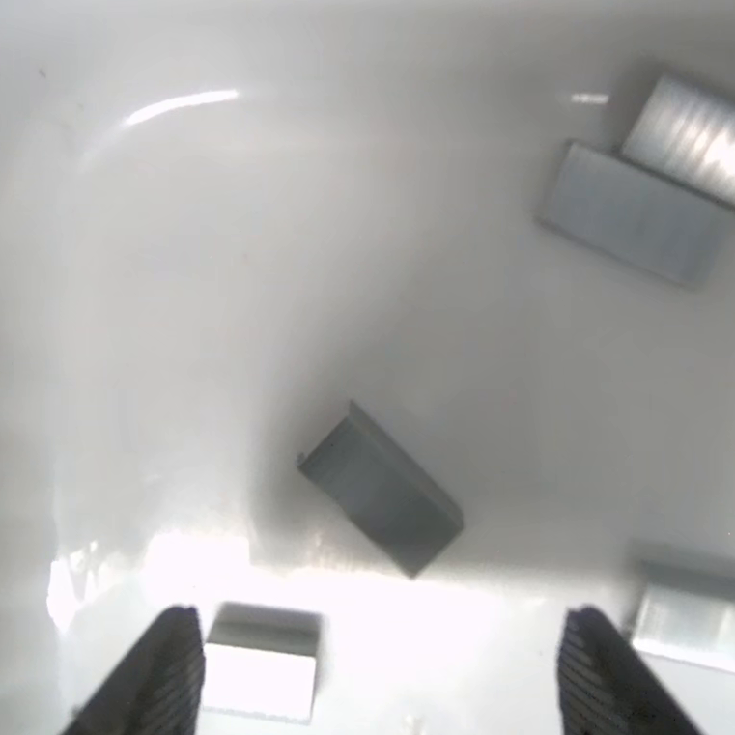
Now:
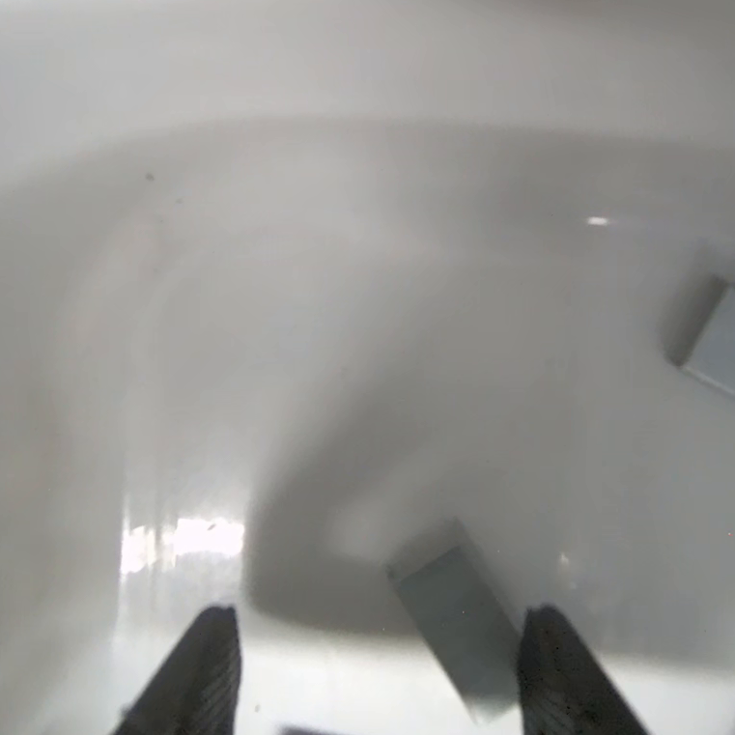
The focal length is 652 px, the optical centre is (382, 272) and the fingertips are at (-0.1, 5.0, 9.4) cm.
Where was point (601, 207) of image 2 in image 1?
[465, 84]
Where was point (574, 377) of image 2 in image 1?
[453, 246]
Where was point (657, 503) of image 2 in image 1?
[536, 362]
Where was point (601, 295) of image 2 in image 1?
[473, 168]
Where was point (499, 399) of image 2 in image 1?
[388, 274]
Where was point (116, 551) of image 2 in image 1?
[53, 445]
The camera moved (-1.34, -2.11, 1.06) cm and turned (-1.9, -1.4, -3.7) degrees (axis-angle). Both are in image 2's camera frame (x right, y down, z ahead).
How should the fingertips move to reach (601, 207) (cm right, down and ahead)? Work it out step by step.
Match in image 1: (465, 84)
Lens distortion: small
Without the rotation = (465, 84) rotated by (1.9, 1.4, 3.7) degrees = (495, 66)
Shift in y = 66 - 207 = -141 px
Pixels from centre = 66 - 272 = -206 px
Depth = (focal length * move down - pixels from centre * move ahead) / shift = (652 * (-2.11) - (-206) * 1.06) / (-141) = (-1375.72 - (-218.36)) / (-141) = -1157.36 / (-141) = 8.2 cm
Right of the camera = (x - centre x) * depth / focal length = (601 - 382) * 8.2 / 652 = 2.8 cm
Down from the camera = (y - centre y) * depth / focal length = (207 - 272) * 8.2 / 652 = -0.8 cm
From the fingertips = (right, down, depth) - fingertips = (2.8, -0.8, 8.2) - (-0.1, 5.0, 9.4) = (2.9, -5.8, -1.2) cm
Would the fingertips close on that exact spot? no
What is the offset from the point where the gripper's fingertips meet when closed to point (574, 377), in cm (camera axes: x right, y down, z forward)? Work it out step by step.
Match in image 1: (453, 246)
Lens distortion: small
Without the rotation = (453, 246) rotated by (1.9, 1.4, 3.7) degrees = (472, 229)
Shift in y = 229 - 377 = -148 px
Pixels from centre = 229 - 272 = -43 px
Depth = (focal length * move down - pixels from centre * move ahead) / shift = (652 * (-2.11) - (-43) * 1.06) / (-148) = (-1375.72 - (-45.58)) / (-148) = -1330.14 / (-148) = 9.0 cm
Right of the camera = (x - centre x) * depth / focal length = (574 - 382) * 9.0 / 652 = 2.7 cm
Down from the camera = (y - centre y) * depth / focal length = (377 - 272) * 9.0 / 652 = 1.4 cm
From the fingertips = (right, down, depth) - fingertips = (2.7, 1.4, 9.0) - (-0.1, 5.0, 9.4) = (2.8, -3.6, -0.4) cm
Would the fingertips close on that exact spot? no
